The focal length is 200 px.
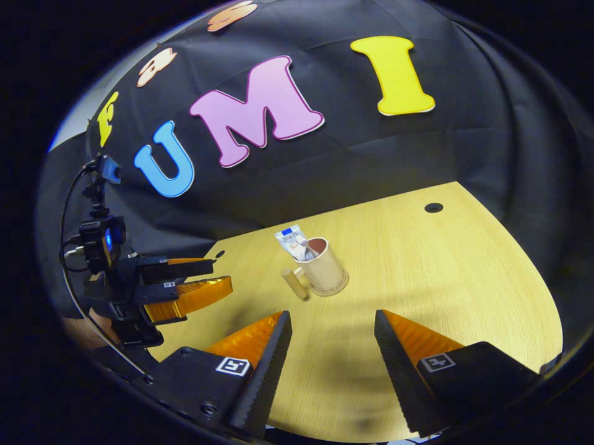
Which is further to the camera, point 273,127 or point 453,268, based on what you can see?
point 273,127

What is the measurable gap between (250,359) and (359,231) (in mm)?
486

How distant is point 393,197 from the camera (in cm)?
59.1

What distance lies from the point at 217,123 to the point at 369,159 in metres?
0.482

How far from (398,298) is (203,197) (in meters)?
0.751

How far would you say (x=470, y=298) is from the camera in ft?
0.665

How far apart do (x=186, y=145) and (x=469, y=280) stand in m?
0.873

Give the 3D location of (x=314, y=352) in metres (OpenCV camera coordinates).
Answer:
(0.019, 0.247, 0.269)

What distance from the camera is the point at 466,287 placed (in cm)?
22.4

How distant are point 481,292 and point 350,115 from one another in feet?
1.779

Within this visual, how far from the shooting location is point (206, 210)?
2.569 feet

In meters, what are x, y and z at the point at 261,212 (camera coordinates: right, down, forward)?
(-0.136, -0.041, 0.753)

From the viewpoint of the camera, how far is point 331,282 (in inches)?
14.69

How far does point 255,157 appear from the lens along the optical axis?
58.5 centimetres

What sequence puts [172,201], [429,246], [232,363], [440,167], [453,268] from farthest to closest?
[172,201], [440,167], [429,246], [453,268], [232,363]

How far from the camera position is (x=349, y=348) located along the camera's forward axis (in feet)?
0.814

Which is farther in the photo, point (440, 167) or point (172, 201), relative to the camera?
point (172, 201)

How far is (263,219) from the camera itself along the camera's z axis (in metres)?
0.774

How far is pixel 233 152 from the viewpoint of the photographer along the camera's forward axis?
57.9 cm

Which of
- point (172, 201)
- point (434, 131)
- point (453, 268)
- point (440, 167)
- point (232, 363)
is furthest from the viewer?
point (172, 201)

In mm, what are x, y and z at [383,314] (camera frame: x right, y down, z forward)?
(60, 76, 120)

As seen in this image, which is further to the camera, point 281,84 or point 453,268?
point 281,84

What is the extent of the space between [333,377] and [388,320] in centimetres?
21.3
